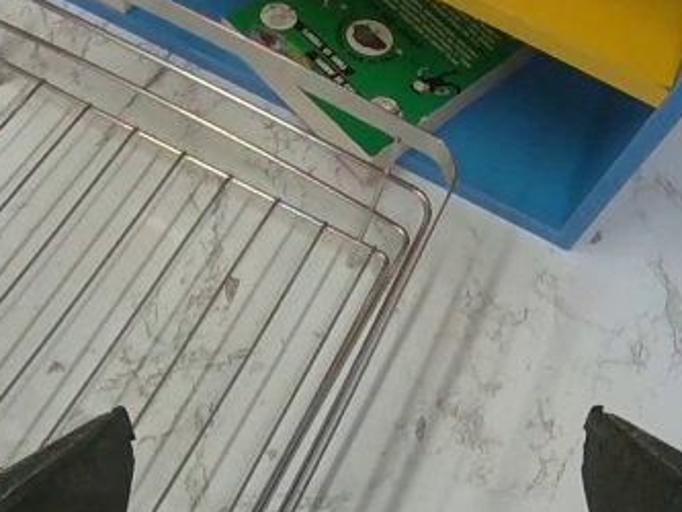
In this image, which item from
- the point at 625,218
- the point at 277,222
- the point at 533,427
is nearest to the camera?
the point at 533,427

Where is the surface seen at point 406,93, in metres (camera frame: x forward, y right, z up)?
(0.484, 0.039, 0.096)

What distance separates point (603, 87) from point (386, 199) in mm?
176

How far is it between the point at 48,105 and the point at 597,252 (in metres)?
0.34

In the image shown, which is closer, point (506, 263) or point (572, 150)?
point (506, 263)

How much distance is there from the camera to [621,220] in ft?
1.67

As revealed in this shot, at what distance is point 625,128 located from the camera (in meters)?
0.45

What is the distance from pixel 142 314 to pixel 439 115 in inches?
8.25

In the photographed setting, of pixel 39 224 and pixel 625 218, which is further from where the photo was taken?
pixel 625 218

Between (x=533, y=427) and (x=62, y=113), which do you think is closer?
(x=533, y=427)

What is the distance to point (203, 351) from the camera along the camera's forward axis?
1.396 feet

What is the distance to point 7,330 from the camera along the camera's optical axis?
0.41m

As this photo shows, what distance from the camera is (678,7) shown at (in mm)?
394

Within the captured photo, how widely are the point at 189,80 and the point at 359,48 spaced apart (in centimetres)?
10.7

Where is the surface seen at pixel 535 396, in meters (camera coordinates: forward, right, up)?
(0.442, 0.109, -0.079)

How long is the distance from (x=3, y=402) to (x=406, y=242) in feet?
0.71

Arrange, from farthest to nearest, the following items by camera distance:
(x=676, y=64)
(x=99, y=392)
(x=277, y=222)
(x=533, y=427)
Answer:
(x=277, y=222)
(x=533, y=427)
(x=99, y=392)
(x=676, y=64)

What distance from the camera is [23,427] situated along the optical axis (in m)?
0.39

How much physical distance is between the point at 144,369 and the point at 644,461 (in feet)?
1.10

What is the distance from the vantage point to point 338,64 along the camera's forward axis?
1.600 ft

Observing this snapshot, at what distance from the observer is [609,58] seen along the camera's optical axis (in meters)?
0.37

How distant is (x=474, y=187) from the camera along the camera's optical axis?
1.604 ft

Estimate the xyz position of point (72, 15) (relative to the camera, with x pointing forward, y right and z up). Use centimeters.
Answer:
(51.2, -16.5, 14.8)
